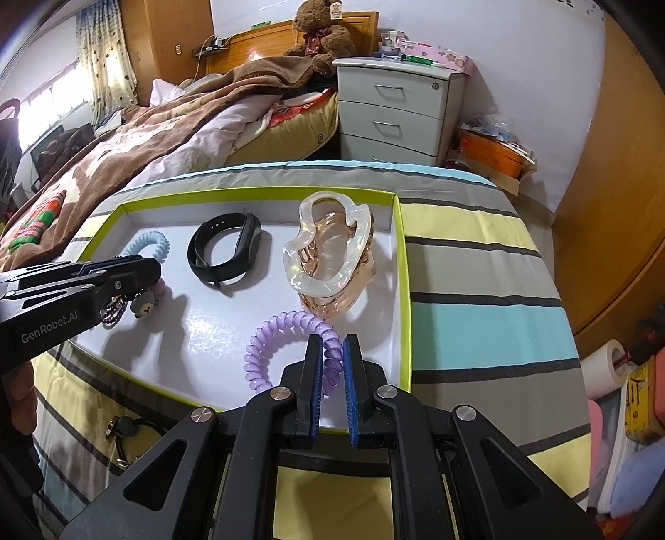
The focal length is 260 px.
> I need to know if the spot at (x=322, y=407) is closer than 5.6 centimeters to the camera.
nope
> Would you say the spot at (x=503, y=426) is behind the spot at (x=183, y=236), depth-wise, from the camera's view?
nope
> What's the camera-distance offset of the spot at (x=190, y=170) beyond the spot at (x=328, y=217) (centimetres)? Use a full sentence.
The front-to-back separation from the spot at (x=328, y=217) back to the spot at (x=190, y=170) is 32.9 centimeters.
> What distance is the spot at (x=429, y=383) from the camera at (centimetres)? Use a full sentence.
In camera coordinates, the spot at (x=429, y=383) has a depth of 12.2 centimeters.
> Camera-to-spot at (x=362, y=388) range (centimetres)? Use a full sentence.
From where the picture was taken, the spot at (x=362, y=388) is about 7.8 centimeters away.
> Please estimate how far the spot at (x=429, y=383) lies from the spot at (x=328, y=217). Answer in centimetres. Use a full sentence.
distance from the spot at (x=429, y=383) to the spot at (x=328, y=217) is roughly 11.4 centimeters
